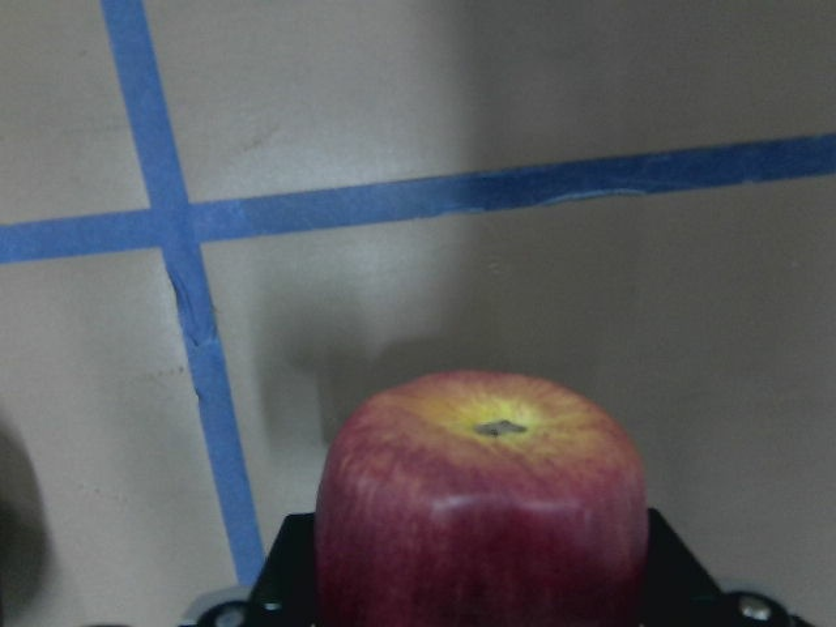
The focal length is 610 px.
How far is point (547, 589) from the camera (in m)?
0.11
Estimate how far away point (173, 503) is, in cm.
17.8
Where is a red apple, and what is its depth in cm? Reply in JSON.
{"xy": [483, 510], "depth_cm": 11.0}
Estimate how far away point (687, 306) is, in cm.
16.1
